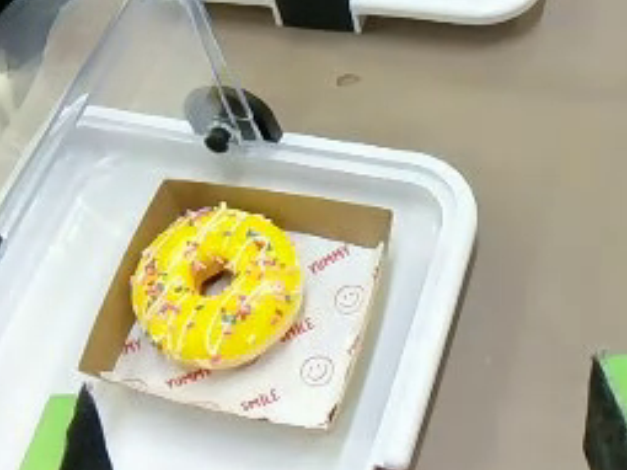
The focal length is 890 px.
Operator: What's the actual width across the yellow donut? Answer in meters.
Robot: 0.089
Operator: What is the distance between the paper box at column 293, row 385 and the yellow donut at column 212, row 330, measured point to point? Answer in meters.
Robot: 0.051
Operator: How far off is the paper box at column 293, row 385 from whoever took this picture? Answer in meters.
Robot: 0.451
